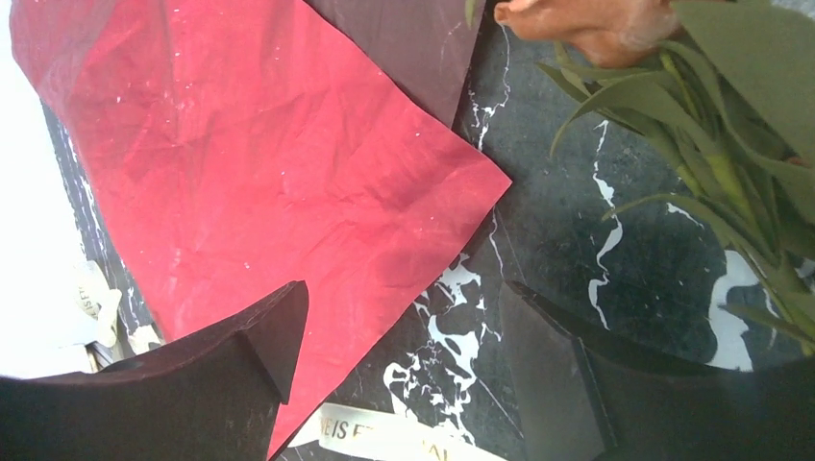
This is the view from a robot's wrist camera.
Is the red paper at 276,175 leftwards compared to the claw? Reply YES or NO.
YES
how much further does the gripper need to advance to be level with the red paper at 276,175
Roughly 8 centimeters
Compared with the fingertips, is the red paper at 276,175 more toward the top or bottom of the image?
Top
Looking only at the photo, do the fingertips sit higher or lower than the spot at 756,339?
Higher
